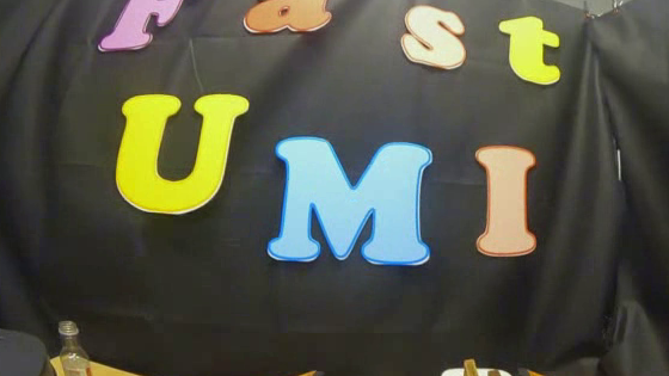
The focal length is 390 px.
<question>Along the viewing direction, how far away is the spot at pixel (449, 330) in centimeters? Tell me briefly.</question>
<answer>I'd estimate 81.4cm.</answer>
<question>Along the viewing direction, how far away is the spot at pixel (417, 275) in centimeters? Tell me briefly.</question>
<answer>I'd estimate 83.8cm.</answer>
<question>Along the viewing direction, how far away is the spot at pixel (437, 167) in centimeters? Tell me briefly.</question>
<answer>I'd estimate 88.2cm.</answer>
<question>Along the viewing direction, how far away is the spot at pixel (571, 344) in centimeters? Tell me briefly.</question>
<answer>I'd estimate 76.4cm.</answer>
